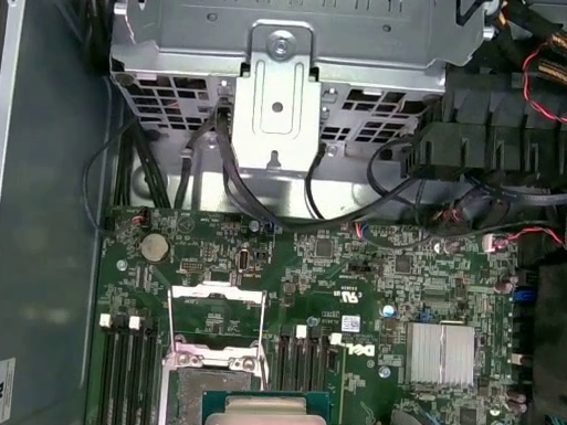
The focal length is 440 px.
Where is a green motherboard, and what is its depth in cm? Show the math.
Position in the image: (338, 314)
Opposite edges: (93, 349), (508, 352)
Apparent span = sqrt((508 - 93)^2 + (352 - 349)^2) = 415 px
Real span: about 29.9 cm
Distance from the camera = focal length * real span / apparent span = 440 * 29.9 / 415 = 31.7 cm
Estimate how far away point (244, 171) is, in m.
0.249
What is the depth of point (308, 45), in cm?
24.8
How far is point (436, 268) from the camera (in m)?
0.318
